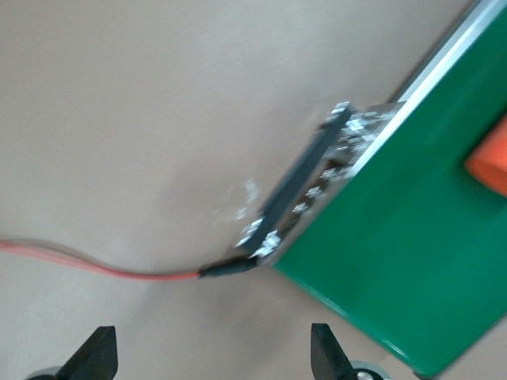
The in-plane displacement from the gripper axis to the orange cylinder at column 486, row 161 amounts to 157 mm to the right and 86 mm up.
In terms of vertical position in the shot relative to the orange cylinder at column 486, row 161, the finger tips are further down.
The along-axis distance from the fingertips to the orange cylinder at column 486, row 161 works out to 36 mm.
